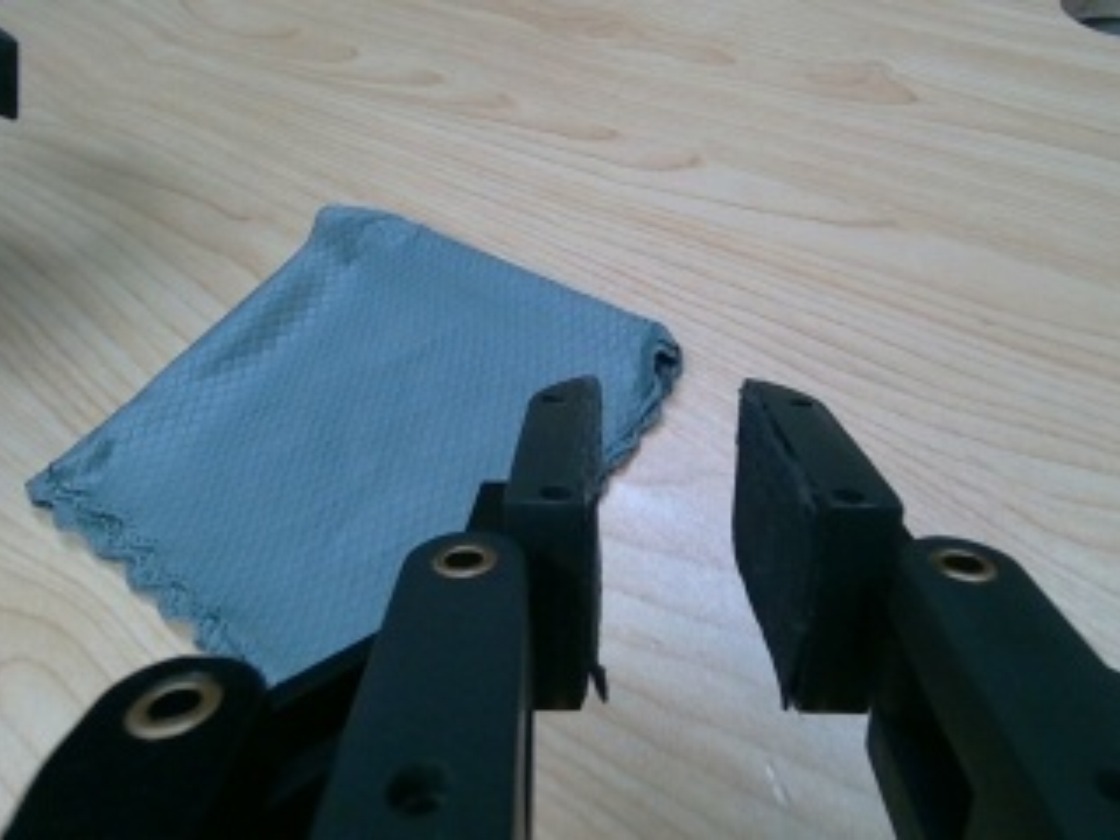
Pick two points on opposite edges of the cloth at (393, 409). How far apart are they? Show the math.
Real span ≈ 12.1 cm
Opposite edges: (171, 615), (536, 278)
Span in pixels = √((536 − 171)² + (615 − 278)²) = 497 px
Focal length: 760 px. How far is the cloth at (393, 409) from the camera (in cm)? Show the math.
Depth = focal length × real span / span in pixels = 760 × 12.1 / 497 = 18.5 cm
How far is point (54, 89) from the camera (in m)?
0.331
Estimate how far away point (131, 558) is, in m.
0.175
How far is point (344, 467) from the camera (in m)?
0.184
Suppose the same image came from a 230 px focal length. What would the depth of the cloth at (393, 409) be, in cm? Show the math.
Depth = focal length × real span / span in pixels = 230 × 12.1 / 497 = 5.6 cm
